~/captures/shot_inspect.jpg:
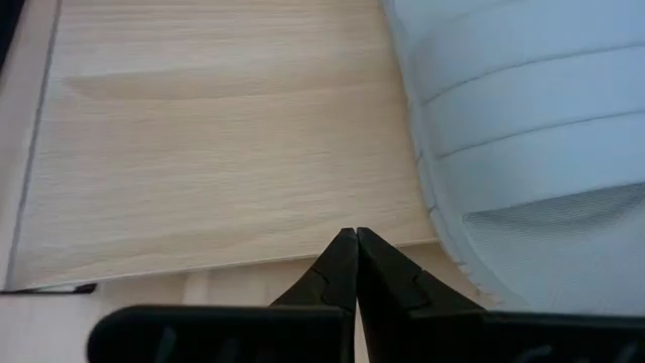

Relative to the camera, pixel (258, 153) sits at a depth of 0.179 m.
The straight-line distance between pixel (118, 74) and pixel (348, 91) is 0.136 m.
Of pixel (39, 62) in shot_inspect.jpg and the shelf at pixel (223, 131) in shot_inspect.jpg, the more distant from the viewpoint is pixel (39, 62) in shot_inspect.jpg.
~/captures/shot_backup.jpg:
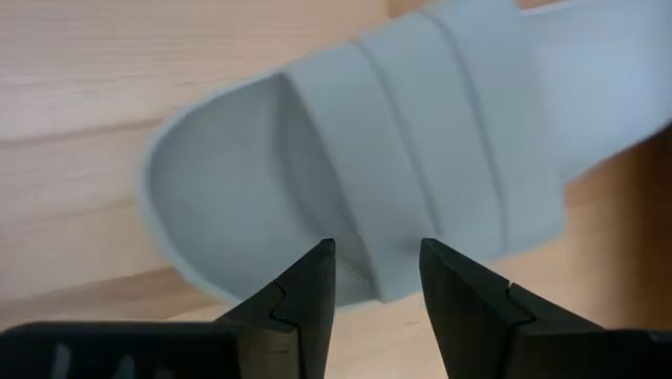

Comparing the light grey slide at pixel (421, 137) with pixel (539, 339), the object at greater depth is the light grey slide at pixel (421, 137).
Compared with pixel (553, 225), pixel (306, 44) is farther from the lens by 0.022 m.
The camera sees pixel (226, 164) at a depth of 0.134 m.
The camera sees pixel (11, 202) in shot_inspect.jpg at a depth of 0.170 m.
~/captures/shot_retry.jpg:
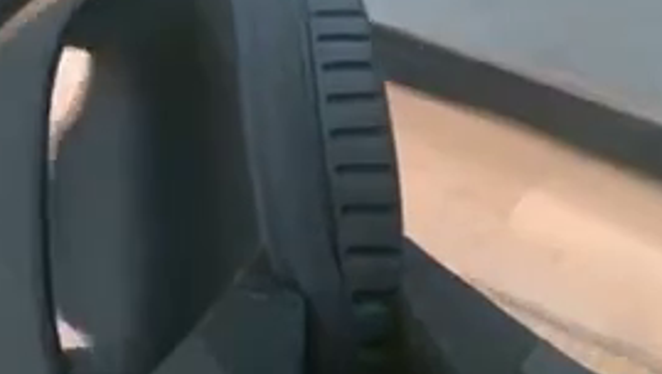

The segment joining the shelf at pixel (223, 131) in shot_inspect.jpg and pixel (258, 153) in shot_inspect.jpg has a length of 0.025 m.
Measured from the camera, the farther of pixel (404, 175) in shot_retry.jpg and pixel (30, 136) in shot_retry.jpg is pixel (404, 175) in shot_retry.jpg.
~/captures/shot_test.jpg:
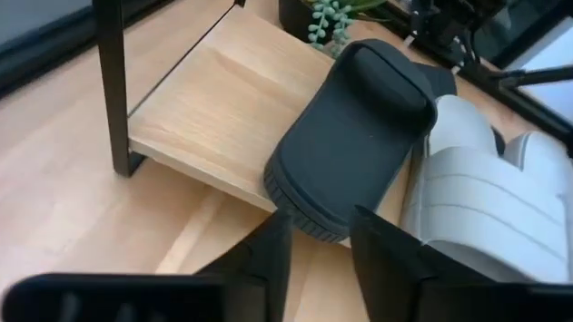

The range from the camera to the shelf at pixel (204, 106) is 0.217 m.
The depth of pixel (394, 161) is 0.221 m.
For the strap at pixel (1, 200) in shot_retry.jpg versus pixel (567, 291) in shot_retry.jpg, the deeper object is pixel (567, 291) in shot_retry.jpg.
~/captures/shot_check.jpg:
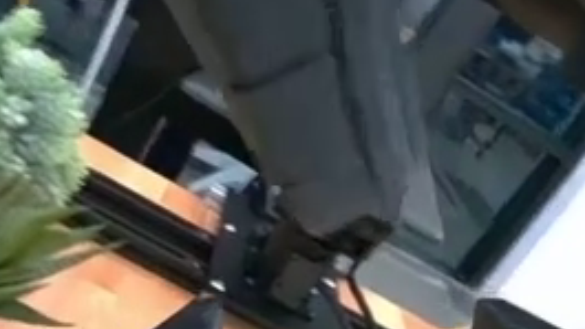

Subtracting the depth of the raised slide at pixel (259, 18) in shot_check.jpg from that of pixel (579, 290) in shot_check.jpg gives 3.059 m.
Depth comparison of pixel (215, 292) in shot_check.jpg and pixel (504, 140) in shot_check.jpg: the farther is pixel (504, 140) in shot_check.jpg.
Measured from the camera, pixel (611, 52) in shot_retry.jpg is 1.429 m away.
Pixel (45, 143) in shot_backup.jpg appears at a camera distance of 0.119 m.
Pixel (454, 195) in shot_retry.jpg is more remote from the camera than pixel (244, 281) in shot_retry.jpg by 0.306 m.
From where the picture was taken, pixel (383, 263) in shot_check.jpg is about 3.430 m away.
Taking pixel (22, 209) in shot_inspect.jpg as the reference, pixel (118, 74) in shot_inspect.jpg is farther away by 0.025 m.
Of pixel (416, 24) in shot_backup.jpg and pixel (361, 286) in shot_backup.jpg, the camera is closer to pixel (416, 24) in shot_backup.jpg.
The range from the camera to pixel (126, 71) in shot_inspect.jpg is 0.192 m.
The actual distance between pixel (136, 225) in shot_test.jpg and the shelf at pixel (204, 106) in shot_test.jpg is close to 0.094 m.
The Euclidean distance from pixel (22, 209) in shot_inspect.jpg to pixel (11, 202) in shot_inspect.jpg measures 0.012 m.
